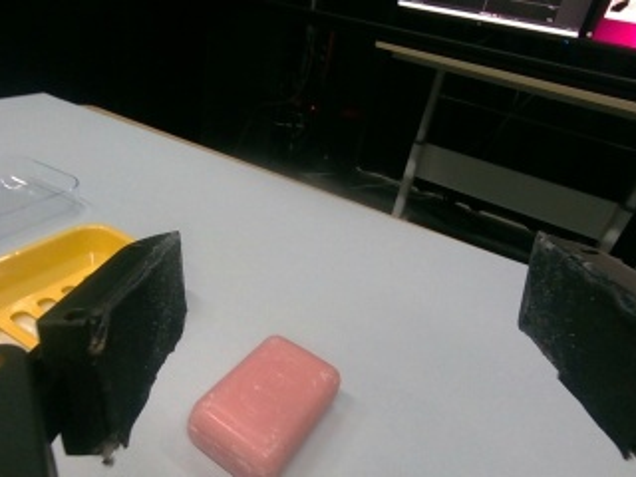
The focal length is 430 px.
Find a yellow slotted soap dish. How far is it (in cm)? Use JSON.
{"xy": [0, 285], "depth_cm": 27.1}
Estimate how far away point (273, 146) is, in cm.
201.2
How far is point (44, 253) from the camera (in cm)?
29.5
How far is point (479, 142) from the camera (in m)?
1.693
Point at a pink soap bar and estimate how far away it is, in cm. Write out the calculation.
Location: (265, 402)
Edges: (223, 378), (305, 437)
Span in pixels = √((305 - 223)² + (437 - 378)²) = 101 px
Actual span ≈ 5.2 cm
Distance from the camera = focal length · actual span / span in pixels = 430 · 5.2 / 101 = 22.1 cm
